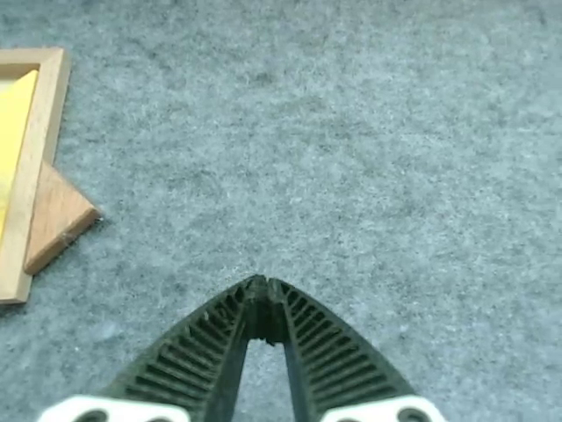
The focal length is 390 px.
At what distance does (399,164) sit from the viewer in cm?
18.6

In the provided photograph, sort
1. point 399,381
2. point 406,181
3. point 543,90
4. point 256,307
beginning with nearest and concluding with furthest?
point 399,381, point 256,307, point 406,181, point 543,90

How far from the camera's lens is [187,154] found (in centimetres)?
18.2

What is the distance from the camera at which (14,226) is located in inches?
6.16

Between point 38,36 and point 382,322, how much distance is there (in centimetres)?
22.0

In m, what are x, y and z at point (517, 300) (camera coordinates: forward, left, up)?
(0.164, -0.093, -0.037)

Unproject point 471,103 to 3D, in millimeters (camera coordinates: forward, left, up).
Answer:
(201, -91, 55)

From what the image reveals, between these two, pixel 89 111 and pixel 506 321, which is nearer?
pixel 506 321

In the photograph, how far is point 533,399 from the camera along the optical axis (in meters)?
0.150

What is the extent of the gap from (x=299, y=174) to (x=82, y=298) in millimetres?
102

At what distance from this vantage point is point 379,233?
0.565 feet

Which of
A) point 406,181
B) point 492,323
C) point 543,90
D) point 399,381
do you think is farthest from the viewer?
point 543,90

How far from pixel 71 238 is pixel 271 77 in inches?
4.67

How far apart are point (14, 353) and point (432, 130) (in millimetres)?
201

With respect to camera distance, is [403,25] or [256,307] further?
[403,25]

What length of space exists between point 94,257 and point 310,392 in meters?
0.118

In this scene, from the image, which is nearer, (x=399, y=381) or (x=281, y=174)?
(x=399, y=381)

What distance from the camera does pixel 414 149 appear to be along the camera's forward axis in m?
0.189

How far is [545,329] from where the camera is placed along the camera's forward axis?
0.161 meters

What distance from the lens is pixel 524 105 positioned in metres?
0.202

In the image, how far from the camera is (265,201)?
0.175 m

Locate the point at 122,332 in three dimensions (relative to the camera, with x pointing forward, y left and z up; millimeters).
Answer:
(152, 64, -46)

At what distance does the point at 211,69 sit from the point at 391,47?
0.096 meters
